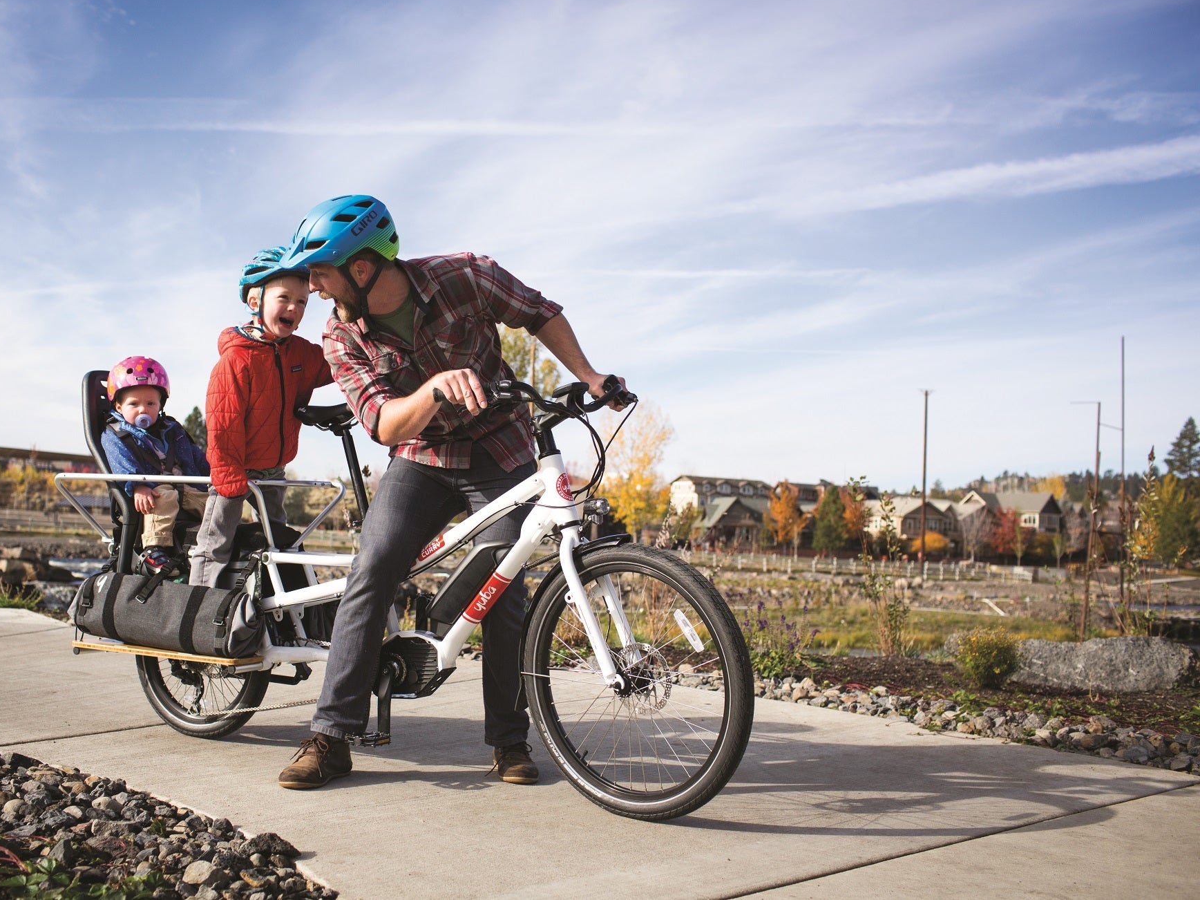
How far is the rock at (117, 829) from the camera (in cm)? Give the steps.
Edges: (91, 829), (141, 829)
True span ~ 14.1 cm
Apparent span = 141 - 91 = 50 px
Focal length ~ 950 px
Distance from the camera = focal length * true span / apparent span = 950 * 14.1 / 50 = 267.9 cm
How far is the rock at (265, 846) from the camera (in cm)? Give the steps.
Edges: (237, 850), (299, 851)
True span ~ 16.3 cm
Apparent span = sqrt((299 - 237)**2 + (851 - 850)**2) = 62 px
Distance from the camera = focal length * true span / apparent span = 950 * 16.3 / 62 = 249.8 cm
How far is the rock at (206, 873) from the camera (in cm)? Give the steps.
Edges: (184, 870), (229, 878)
True span ~ 11.1 cm
Apparent span = sqrt((229 - 184)**2 + (878 - 870)**2) = 46 px
Distance from the camera = focal length * true span / apparent span = 950 * 11.1 / 46 = 229.2 cm
